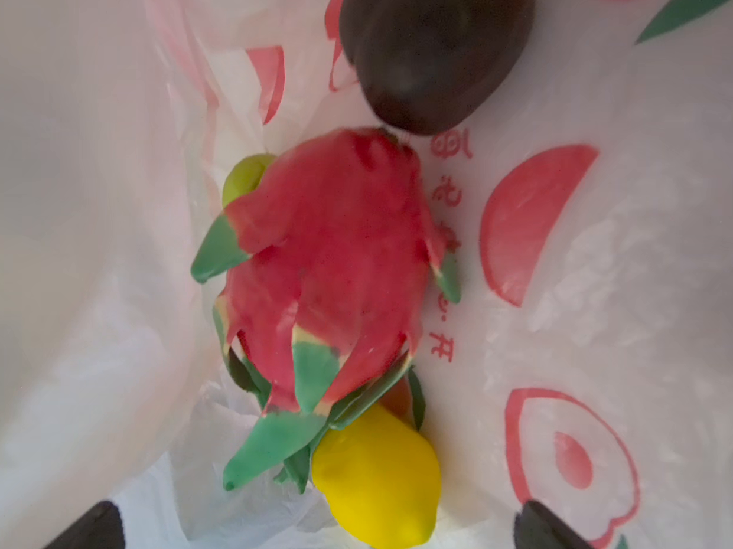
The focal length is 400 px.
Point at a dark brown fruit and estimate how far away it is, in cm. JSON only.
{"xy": [437, 12], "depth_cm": 12.0}
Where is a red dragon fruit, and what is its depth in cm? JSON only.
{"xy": [327, 245], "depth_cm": 14.5}
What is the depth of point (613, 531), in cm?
14.5
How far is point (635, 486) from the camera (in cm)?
13.6
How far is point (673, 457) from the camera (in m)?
0.125
